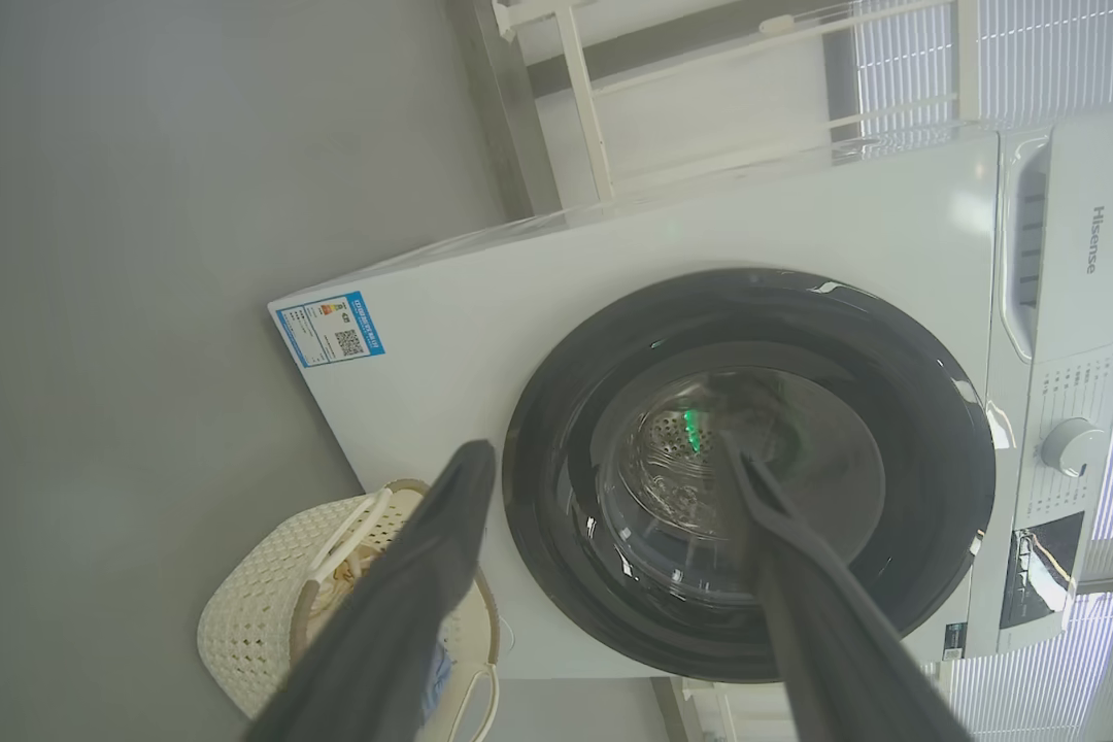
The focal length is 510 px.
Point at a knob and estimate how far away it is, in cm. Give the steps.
Pixel: (1071, 446)
Endpoints: (1061, 472), (1088, 421)
Size in pixels = √((1088 - 1061)² + (472 - 421)²) = 58 px
Actual size ≈ 5.4 cm
Depth = focal length · actual size / size in pixels = 510 · 5.4 / 58 = 47.5 cm
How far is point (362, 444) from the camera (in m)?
0.585
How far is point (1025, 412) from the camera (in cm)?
47.5
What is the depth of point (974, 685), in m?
2.065
